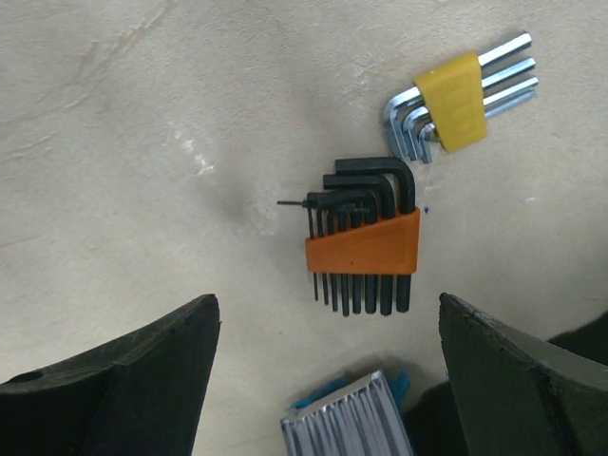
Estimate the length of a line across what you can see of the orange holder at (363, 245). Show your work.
Actual size ~ 5.0 cm
Edges: (305, 242), (419, 242)
Apparent size = 419 - 305 = 114 px
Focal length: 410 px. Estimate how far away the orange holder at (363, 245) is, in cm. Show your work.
Distance = focal length * actual size / apparent size = 410 * 5.0 / 114 = 18.0 cm
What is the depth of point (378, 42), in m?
0.148
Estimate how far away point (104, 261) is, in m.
0.183
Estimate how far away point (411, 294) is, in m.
0.204
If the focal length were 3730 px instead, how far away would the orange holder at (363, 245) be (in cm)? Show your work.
Distance = focal length * actual size / apparent size = 3730 * 5.0 / 114 = 163.6 cm
